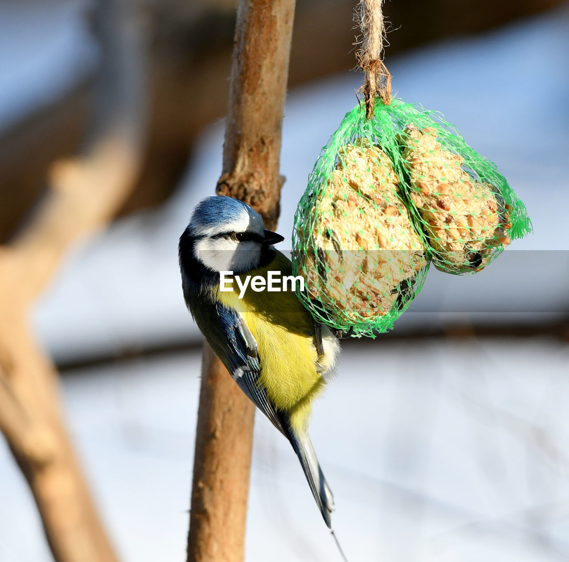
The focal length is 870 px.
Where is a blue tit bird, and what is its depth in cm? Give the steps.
Location: (258, 324)
Edges: (203, 201), (329, 526)
Size in pixels = sqrt((329 - 203)^2 + (526 - 201)^2) = 349 px
True size: about 12.3 cm
Depth = focal length * true size / size in pixels = 870 * 12.3 / 349 = 30.7 cm
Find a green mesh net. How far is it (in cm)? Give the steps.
Location: (394, 216)
Edges: (301, 300), (470, 148)
Size in pixels = sqrt((470 - 301)^2 + (300 - 148)^2) = 227 px
True size: about 7.0 cm
Depth = focal length * true size / size in pixels = 870 * 7.0 / 227 = 26.8 cm
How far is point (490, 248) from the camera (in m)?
0.27
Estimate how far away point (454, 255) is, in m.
0.27
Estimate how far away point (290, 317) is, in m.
0.30
